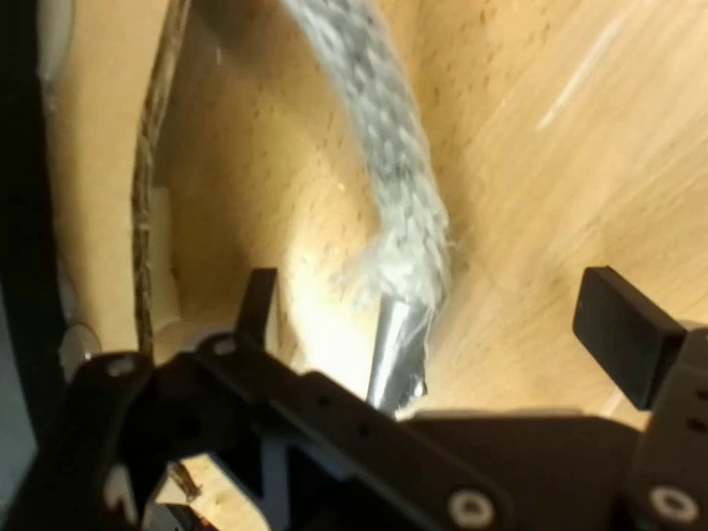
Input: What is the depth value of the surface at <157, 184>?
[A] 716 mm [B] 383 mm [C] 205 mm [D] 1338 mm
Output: C
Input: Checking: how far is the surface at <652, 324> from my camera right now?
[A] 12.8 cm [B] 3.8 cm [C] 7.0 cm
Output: A
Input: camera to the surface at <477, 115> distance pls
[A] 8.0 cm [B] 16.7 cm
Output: B
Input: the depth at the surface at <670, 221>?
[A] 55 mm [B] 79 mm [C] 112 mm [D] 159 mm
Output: D
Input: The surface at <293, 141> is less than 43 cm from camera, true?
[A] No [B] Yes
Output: B
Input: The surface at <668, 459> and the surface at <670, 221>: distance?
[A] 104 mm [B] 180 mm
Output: A
